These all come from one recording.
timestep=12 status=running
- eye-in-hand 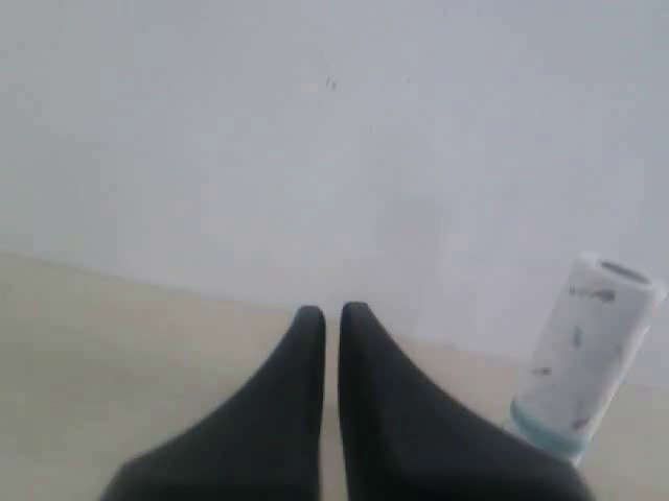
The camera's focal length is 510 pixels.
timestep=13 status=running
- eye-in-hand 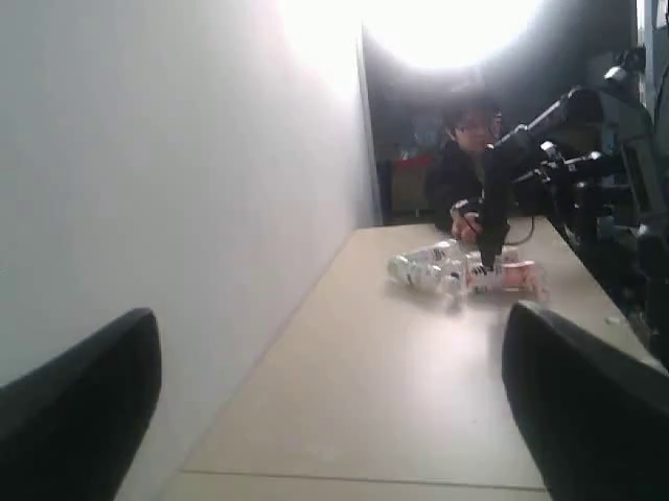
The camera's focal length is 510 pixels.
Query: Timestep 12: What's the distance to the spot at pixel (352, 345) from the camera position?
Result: It's 3.8in away.
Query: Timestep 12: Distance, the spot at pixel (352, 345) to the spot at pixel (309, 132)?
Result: About 21.4in, straight-line.
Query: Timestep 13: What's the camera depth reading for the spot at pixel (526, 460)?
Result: Close to 4.0in.
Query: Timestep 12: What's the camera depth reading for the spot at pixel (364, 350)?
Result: About 3.7in.
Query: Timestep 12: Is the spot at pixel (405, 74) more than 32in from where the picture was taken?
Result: no
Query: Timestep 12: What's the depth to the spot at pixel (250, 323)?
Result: 26.6in or so.
